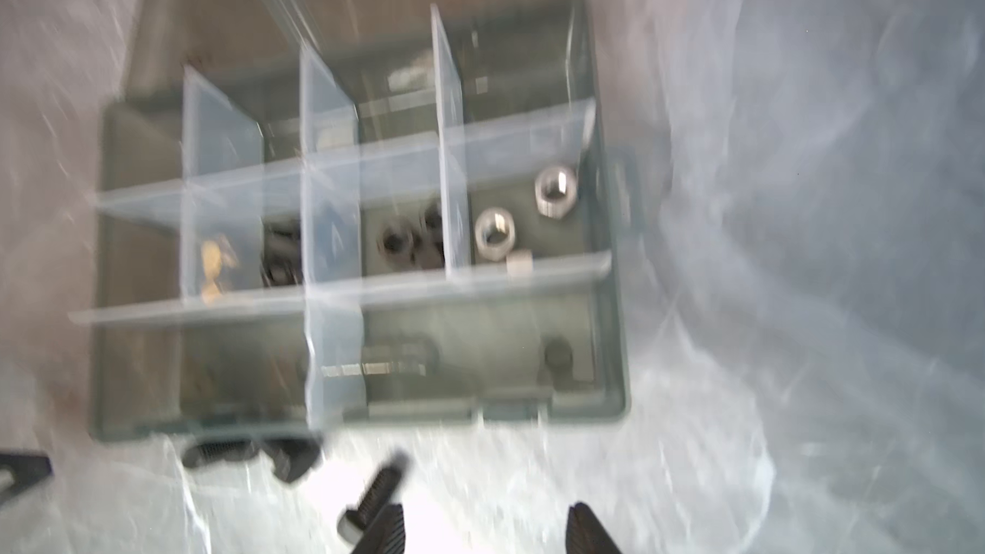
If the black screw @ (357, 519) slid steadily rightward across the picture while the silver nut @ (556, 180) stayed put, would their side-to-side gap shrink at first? yes
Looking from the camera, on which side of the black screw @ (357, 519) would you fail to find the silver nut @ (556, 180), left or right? left
